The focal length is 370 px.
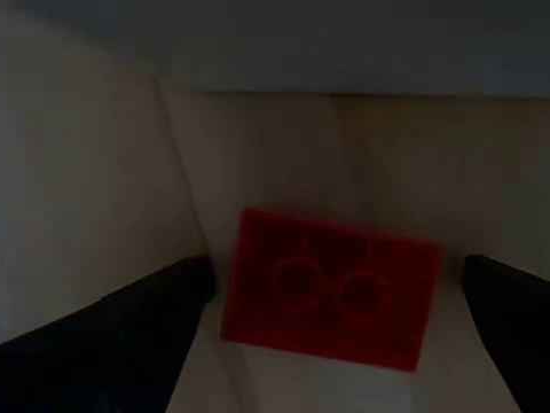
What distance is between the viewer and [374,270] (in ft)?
0.295

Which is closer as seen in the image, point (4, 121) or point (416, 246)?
point (416, 246)

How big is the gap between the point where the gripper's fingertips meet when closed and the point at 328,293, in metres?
0.018

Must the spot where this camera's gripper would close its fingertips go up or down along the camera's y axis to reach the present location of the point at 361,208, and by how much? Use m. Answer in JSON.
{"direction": "up", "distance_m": 0.020}

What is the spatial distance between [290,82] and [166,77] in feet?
0.114

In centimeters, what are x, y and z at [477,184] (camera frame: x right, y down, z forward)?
(6.0, -0.7, 10.5)

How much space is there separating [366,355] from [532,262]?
2.40 inches

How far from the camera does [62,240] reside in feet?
0.367

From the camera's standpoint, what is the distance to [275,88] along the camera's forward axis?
105mm

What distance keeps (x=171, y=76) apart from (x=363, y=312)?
8.3 cm

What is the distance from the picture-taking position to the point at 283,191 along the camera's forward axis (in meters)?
0.108

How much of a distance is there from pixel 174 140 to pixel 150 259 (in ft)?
0.116

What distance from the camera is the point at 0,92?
0.359 feet

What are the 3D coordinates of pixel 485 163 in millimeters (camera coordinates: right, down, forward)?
(62, -13, 105)

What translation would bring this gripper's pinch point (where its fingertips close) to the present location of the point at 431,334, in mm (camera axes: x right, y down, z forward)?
(29, 19, 1)

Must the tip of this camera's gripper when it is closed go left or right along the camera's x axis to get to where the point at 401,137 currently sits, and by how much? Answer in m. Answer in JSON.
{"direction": "right", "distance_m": 0.018}

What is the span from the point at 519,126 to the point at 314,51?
6.4 cm

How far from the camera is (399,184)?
0.106 m

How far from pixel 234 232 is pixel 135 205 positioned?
2.9 cm

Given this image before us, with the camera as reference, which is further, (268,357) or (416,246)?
(268,357)

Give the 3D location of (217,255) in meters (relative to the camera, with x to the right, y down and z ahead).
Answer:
(-0.017, 0.014, 0.110)

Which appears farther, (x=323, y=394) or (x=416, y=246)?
(x=323, y=394)

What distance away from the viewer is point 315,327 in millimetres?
91

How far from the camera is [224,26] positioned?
0.105 meters

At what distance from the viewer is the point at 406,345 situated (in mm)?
90
